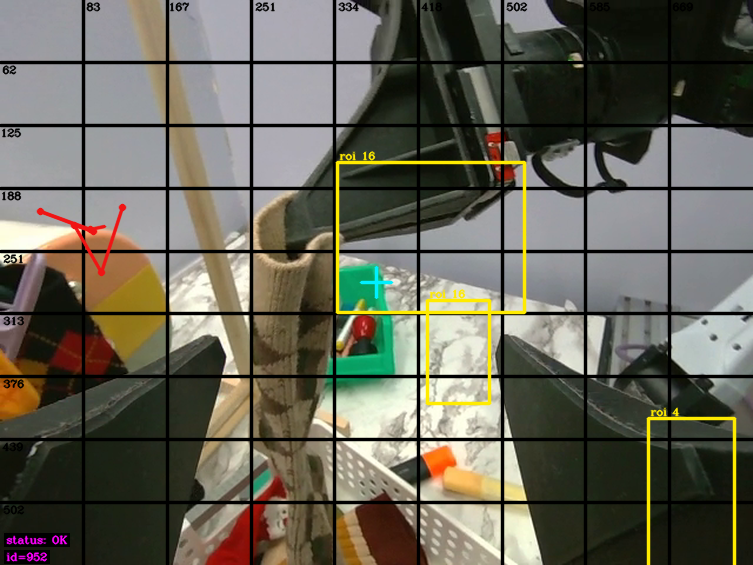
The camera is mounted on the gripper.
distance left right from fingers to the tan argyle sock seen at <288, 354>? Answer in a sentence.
The left/right displacement of the tan argyle sock seen at <288, 354> relative to the tool tip is 26 mm left.
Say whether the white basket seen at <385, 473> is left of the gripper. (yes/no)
no
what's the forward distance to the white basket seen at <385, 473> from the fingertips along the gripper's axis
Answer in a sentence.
Along the tool axis, the white basket seen at <385, 473> sits beyond the tool tip by 57 mm.
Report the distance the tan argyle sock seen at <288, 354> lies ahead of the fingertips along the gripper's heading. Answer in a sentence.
Depth-wise, along the approach, the tan argyle sock seen at <288, 354> lies in front of the fingers by 7 mm.
